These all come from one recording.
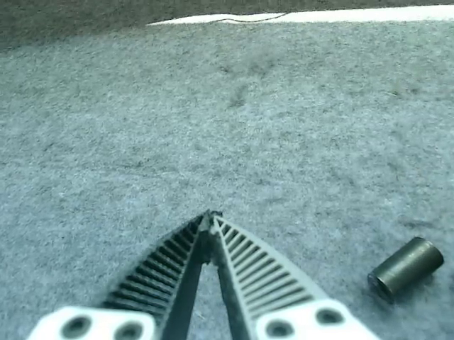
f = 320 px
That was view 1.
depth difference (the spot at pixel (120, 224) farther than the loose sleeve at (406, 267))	0.057 m
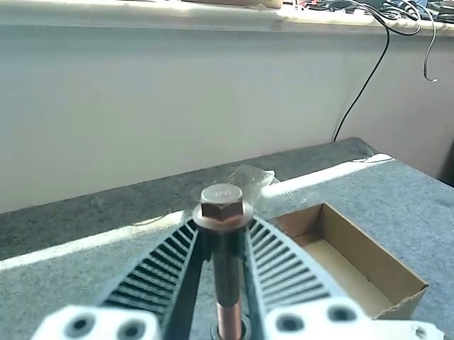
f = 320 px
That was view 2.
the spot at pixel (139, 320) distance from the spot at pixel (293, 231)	0.372 m
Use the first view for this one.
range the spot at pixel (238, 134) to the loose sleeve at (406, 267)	0.139 m
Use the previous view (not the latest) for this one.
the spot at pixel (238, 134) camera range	0.244 m
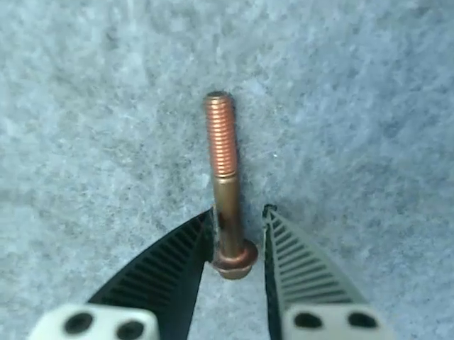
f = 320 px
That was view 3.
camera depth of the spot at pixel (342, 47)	0.100 m
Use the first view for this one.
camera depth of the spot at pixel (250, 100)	0.262 m
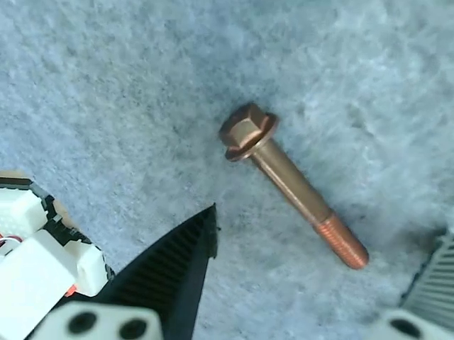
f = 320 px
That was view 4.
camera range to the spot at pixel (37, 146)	0.174 m
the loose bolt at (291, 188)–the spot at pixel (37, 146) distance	0.142 m
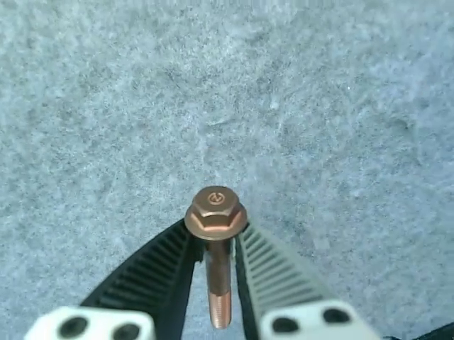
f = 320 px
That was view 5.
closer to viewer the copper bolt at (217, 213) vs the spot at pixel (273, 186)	The copper bolt at (217, 213)
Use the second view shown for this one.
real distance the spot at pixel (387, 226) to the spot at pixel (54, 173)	0.486 m
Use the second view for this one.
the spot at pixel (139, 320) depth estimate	0.074 m
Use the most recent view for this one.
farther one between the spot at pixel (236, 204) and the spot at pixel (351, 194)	The spot at pixel (351, 194)
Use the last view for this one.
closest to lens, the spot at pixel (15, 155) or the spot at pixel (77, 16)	The spot at pixel (77, 16)
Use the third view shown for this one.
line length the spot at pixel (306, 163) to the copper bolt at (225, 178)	0.031 m
